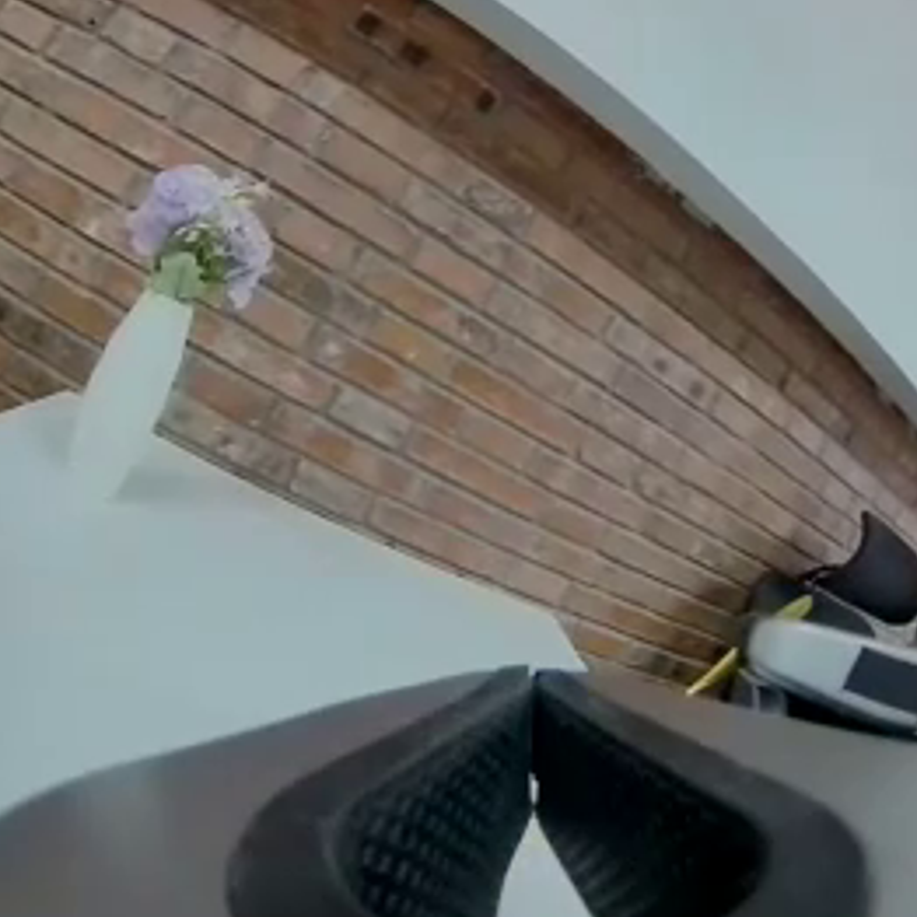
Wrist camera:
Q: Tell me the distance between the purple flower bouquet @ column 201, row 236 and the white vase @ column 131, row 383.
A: Close to 16.1 centimeters.
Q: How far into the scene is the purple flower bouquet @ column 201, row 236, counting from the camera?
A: Approximately 38.9 centimeters.
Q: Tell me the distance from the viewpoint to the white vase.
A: Estimated at 42.8 centimeters.
